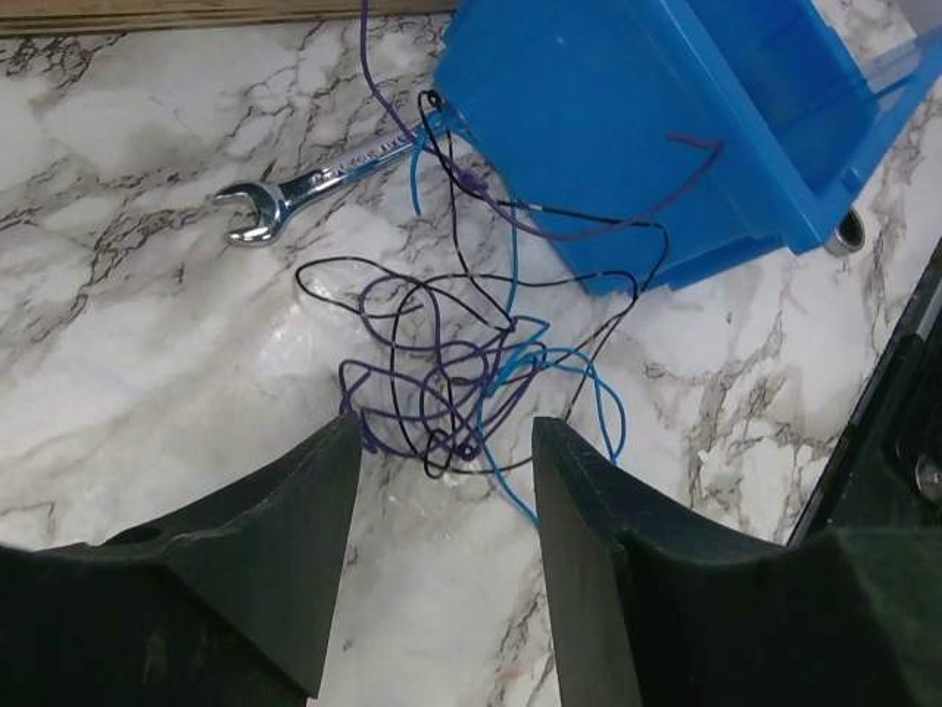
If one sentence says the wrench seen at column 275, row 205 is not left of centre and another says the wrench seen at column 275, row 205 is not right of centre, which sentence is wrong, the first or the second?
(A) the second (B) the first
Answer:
(B)
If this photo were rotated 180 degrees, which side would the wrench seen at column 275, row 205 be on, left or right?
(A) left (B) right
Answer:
(B)
